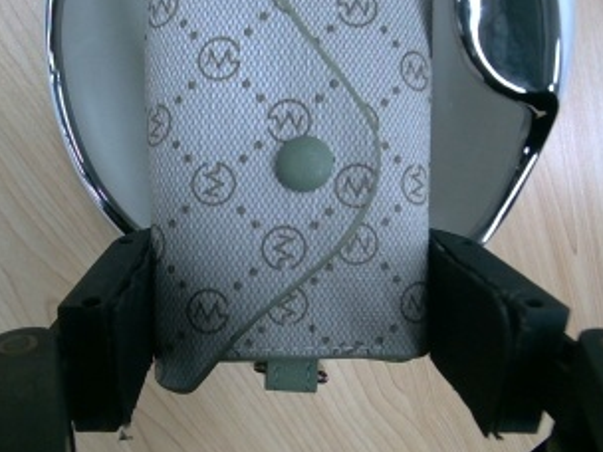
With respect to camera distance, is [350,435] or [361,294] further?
[350,435]

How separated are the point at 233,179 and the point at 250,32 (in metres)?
0.027

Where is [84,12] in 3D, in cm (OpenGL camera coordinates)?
(-5.4, 5.3, -10.1)

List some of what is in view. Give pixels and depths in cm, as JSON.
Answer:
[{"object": "grey patterned pouch", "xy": [290, 179], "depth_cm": 7.9}, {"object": "chrome-rimmed white dish", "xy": [86, 141], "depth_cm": 10.7}]

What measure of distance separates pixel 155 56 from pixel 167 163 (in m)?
0.020

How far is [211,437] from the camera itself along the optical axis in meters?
0.221

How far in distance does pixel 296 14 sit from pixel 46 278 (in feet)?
0.496

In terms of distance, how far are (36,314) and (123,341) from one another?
0.439 feet

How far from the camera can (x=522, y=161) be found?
0.383ft

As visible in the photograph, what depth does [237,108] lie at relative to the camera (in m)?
0.078

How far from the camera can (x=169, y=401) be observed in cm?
20.7

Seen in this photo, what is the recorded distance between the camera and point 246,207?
0.261 feet

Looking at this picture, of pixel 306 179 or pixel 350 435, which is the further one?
pixel 350 435

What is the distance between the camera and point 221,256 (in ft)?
0.260

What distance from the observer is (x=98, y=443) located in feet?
0.641

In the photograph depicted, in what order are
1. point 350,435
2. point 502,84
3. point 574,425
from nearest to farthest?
point 574,425, point 502,84, point 350,435

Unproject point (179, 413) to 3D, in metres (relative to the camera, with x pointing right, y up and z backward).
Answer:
(-0.062, -0.095, -0.211)

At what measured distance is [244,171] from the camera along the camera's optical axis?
79 millimetres
